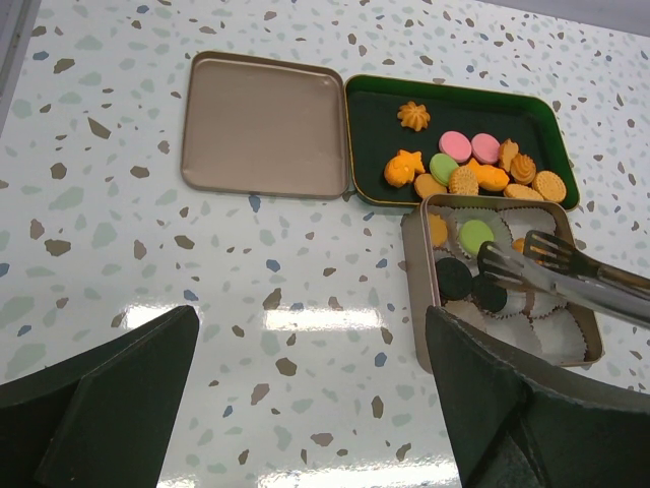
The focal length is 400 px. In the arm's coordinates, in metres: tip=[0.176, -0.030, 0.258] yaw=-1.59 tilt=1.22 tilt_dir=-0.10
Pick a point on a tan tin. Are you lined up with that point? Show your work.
Tan tin: pixel (412, 259)
Where the gripper would land if it went straight down: (263, 365)
Error right in the image ≈ 0.153 m
Error up in the image ≈ 0.112 m
Image right, in the arm's axes = (cos(yaw), sin(yaw)) = (cos(-1.59), sin(-1.59)) = (-0.019, -1.000)
Image up, in the arm's axes = (-sin(yaw), cos(yaw)) = (1.000, -0.019)
Move = error right × image right + error up × image up = 0.153 × (-0.019, -1.000) + 0.112 × (1.000, -0.019) = (0.109, -0.155) m
Target = tip + move = (0.176, -0.030) + (0.109, -0.155) = (0.285, -0.185) m
Length of the move = √(0.109² + (-0.155)²) = 0.189 m
Lined up (within 0.02 m)? 0.189 ≥ 0.02, so no
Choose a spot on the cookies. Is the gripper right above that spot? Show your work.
Cookies: pixel (455, 145)
Where the gripper would land if it went straight down: (263, 365)
Error right in the image ≈ 0.229 m
Error up in the image ≈ 0.274 m
Image right, in the arm's axes = (cos(yaw), sin(yaw)) = (cos(-1.59), sin(-1.59)) = (-0.019, -1.000)
Image up, in the arm's axes = (-sin(yaw), cos(yaw)) = (1.000, -0.019)
Move = error right × image right + error up × image up = 0.229 × (-0.019, -1.000) + 0.274 × (1.000, -0.019) = (0.270, -0.234) m
Target = tip + move = (0.176, -0.030) + (0.270, -0.234) = (0.446, -0.264) m
Length of the move = √(0.270² + (-0.234)²) = 0.357 m
Lined up (within 0.02 m)? 0.357 ≥ 0.02, so no
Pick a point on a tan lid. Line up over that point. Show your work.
Tan lid: pixel (264, 122)
Where the gripper would land if it went straight down: (263, 365)
Error right in the image ≈ -0.015 m
Error up in the image ≈ 0.277 m
Image right, in the arm's axes = (cos(yaw), sin(yaw)) = (cos(-1.59), sin(-1.59)) = (-0.019, -1.000)
Image up, in the arm's axes = (-sin(yaw), cos(yaw)) = (1.000, -0.019)
Move = error right × image right + error up × image up = -0.015 × (-0.019, -1.000) + 0.277 × (1.000, -0.019) = (0.277, 0.010) m
Target = tip + move = (0.176, -0.030) + (0.277, 0.010) = (0.453, -0.020) m
Length of the move = √(0.277² + 0.010²) = 0.277 m
Lined up to begin with (within 0.02 m)? 0.277 ≥ 0.02, so no
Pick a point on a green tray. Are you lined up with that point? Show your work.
Green tray: pixel (371, 113)
Where the gripper would land if it went straight down: (263, 365)
Error right in the image ≈ 0.119 m
Error up in the image ≈ 0.314 m
Image right, in the arm's axes = (cos(yaw), sin(yaw)) = (cos(-1.59), sin(-1.59)) = (-0.019, -1.000)
Image up, in the arm's axes = (-sin(yaw), cos(yaw)) = (1.000, -0.019)
Move = error right × image right + error up × image up = 0.119 × (-0.019, -1.000) + 0.314 × (1.000, -0.019) = (0.312, -0.125) m
Target = tip + move = (0.176, -0.030) + (0.312, -0.125) = (0.488, -0.155) m
Length of the move = √(0.312² + (-0.125)²) = 0.336 m
Lined up (within 0.02 m)? 0.336 ≥ 0.02, so no
